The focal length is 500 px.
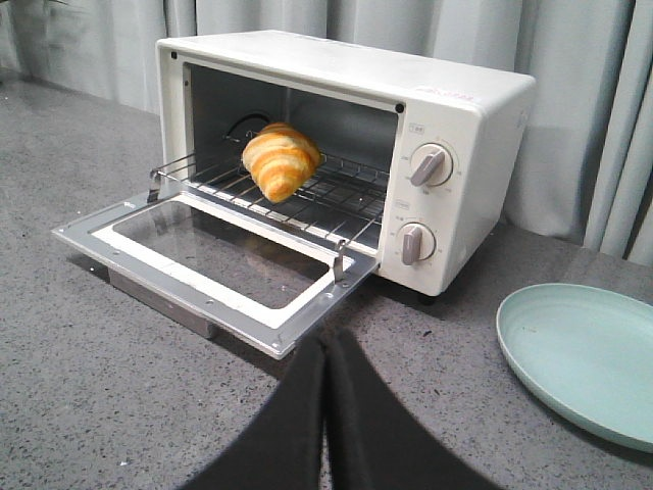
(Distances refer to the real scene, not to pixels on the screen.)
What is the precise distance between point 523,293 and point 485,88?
0.200 meters

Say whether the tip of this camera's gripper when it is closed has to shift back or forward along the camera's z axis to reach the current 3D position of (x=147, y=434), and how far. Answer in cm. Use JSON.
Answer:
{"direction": "forward", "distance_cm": 22.4}

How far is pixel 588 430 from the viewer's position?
36.5 cm

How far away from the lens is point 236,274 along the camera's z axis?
51.7cm

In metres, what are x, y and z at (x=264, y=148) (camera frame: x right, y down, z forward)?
(-0.069, -0.090, 0.523)

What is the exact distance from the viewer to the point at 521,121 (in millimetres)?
523

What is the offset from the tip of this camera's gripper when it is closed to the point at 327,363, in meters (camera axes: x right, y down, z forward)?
(-0.001, -0.007, -0.021)

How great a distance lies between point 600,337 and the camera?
473 mm

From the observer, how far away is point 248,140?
0.677m

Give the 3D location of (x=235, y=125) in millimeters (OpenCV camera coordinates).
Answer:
(-123, -141, 647)

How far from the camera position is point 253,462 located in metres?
0.066

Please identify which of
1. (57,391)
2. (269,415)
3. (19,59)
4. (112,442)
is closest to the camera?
(269,415)

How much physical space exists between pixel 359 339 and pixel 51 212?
1.342 feet

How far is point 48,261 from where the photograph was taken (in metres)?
0.510

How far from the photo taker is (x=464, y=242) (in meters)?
0.478

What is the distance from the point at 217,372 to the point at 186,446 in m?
0.070

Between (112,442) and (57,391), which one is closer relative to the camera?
(112,442)

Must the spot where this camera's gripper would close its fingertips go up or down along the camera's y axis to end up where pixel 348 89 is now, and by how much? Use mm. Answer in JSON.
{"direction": "up", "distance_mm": 158}

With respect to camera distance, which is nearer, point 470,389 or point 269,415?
point 269,415

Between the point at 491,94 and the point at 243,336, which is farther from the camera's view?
the point at 491,94

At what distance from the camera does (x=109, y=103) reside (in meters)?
1.019

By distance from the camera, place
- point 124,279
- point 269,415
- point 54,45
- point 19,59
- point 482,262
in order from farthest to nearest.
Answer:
point 19,59
point 54,45
point 482,262
point 124,279
point 269,415

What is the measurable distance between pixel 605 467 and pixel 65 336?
1.390 feet

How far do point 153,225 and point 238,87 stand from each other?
0.665ft

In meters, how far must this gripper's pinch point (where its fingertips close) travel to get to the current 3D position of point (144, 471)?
0.260

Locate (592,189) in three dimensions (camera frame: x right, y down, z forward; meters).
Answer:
(0.332, -0.057, 0.638)

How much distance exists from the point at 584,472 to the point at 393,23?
57.0 cm
